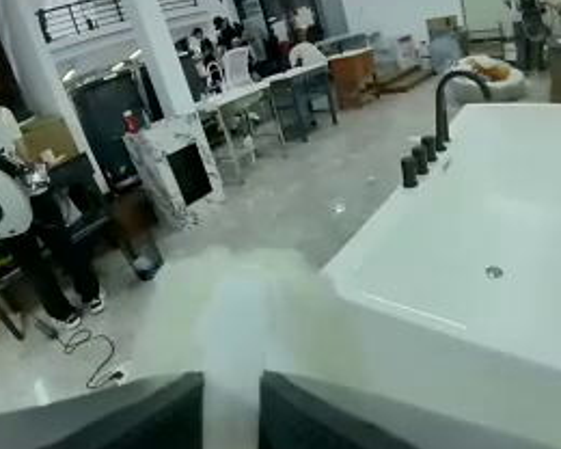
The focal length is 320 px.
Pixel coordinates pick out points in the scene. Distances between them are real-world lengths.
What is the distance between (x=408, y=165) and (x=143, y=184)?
2.191m

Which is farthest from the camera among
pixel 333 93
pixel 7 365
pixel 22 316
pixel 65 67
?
pixel 65 67

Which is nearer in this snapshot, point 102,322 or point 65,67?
point 102,322

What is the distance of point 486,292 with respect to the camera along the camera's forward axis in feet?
3.617

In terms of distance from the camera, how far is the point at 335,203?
2.219 m

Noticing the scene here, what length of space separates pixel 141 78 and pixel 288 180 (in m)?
1.793

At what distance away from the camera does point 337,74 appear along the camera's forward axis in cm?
439.2

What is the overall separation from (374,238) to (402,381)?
0.336 meters

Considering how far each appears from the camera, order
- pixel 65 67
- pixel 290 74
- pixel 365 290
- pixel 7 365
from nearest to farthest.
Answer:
1. pixel 365 290
2. pixel 7 365
3. pixel 290 74
4. pixel 65 67

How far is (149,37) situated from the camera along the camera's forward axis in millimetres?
2349

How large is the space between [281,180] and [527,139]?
1884mm

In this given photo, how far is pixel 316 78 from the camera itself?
4003mm

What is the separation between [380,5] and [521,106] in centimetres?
587.5

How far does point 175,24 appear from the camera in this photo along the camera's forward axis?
8078mm

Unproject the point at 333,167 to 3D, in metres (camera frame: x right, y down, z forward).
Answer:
(0.462, -0.492, 2.819)

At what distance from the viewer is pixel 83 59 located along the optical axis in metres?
7.175

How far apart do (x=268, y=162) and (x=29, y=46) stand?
2456 mm

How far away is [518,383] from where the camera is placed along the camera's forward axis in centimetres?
45.9

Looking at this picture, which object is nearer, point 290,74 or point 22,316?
point 22,316

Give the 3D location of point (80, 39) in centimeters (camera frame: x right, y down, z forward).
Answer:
(-509.7, -489.8, 686.2)

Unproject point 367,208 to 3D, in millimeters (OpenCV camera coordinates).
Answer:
(554, -101, 2067)

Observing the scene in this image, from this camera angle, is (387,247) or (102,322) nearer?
(387,247)

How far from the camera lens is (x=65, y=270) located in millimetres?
1603
